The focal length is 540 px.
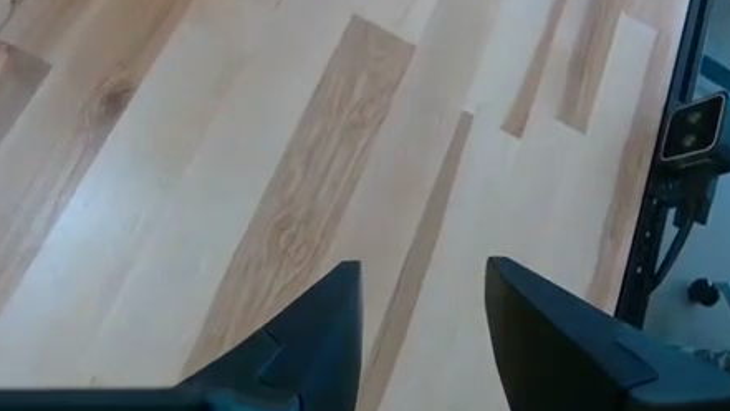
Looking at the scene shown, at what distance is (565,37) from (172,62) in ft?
0.867

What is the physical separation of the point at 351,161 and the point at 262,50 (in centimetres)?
8.5

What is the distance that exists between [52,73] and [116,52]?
3.5cm

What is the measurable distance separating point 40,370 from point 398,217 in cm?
19.8

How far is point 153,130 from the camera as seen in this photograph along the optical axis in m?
0.294

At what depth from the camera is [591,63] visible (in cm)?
37.6

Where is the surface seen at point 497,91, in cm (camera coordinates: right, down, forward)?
(8.8, -7.5, 35.2)

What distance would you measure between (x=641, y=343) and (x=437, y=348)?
0.249 meters

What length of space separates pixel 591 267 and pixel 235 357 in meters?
0.322

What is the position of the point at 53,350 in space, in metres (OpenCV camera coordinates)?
(-0.151, 0.070, 0.263)

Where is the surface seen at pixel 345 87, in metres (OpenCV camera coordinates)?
(-0.012, -0.072, 0.326)

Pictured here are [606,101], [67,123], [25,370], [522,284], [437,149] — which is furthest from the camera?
[606,101]

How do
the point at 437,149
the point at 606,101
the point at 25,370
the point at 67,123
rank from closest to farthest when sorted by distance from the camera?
the point at 25,370
the point at 67,123
the point at 437,149
the point at 606,101

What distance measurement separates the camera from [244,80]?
1.022ft

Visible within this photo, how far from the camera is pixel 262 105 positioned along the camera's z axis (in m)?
0.311

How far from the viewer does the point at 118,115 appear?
0.954 ft

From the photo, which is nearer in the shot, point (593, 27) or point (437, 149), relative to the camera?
point (437, 149)

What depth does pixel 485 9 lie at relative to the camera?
0.362 m

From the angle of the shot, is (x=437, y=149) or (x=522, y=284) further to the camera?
(x=437, y=149)

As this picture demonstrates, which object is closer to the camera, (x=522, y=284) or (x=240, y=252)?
(x=522, y=284)

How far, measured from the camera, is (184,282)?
0.929 ft

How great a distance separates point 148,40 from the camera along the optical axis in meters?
0.302

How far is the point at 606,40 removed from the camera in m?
0.383
